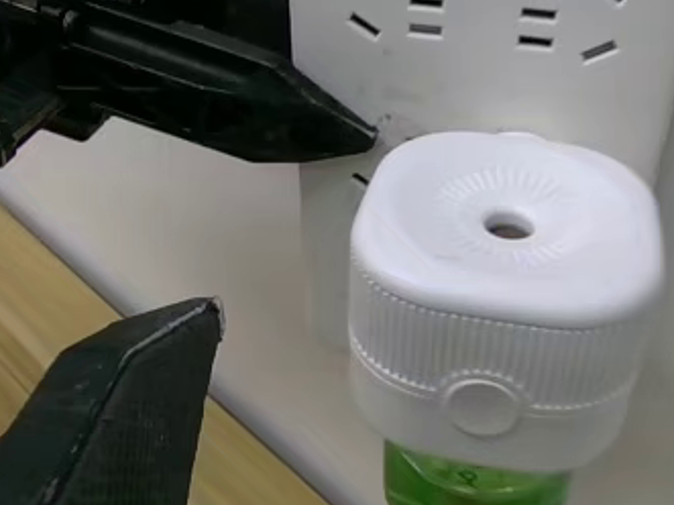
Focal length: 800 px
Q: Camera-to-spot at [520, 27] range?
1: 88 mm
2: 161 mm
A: 2: 161 mm
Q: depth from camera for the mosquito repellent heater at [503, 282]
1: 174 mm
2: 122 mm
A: 2: 122 mm
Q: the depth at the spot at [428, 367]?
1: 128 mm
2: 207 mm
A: 1: 128 mm
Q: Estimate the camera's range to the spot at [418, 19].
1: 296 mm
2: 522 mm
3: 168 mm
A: 3: 168 mm
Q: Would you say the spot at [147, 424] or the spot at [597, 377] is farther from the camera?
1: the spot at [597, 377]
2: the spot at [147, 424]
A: 1: the spot at [597, 377]
